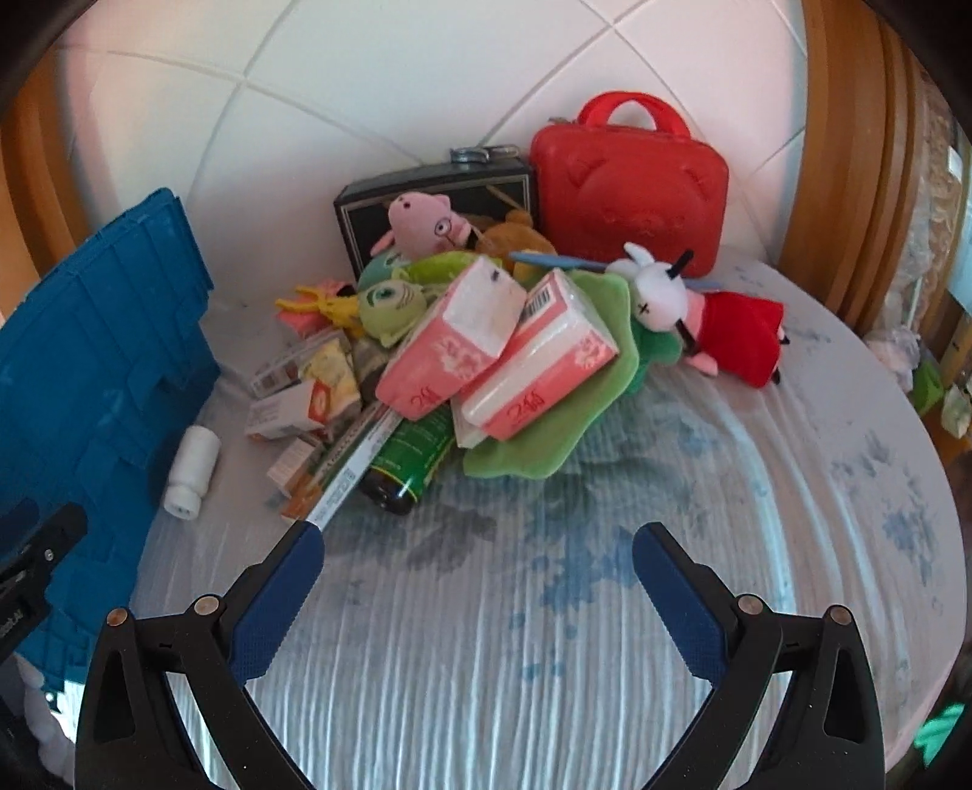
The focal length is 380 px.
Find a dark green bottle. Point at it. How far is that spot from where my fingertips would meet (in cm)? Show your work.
Where the fingertips would meet: at (483, 517), depth: about 12.9 cm
Dark green bottle: at (414, 462), depth: about 30.4 cm
Forward = object depth - fingertip depth = 30.4 - 12.9 = 17.5 cm
Right of the fingertips: about -5.5 cm
Down from the fingertips: about 0.3 cm
Distance = sqrt(forward^2 + right^2 + down^2) = sqrt(17.5^2 + (-5.5)^2 + 0.3^2) = 18.3 cm
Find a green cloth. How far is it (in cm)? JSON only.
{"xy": [546, 436], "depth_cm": 27.7}
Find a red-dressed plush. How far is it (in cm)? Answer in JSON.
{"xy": [734, 335], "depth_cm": 35.0}
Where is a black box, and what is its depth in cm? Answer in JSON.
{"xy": [493, 192], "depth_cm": 44.7}
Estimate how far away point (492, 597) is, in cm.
26.4
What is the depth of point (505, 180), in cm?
43.7
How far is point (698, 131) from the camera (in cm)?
45.8
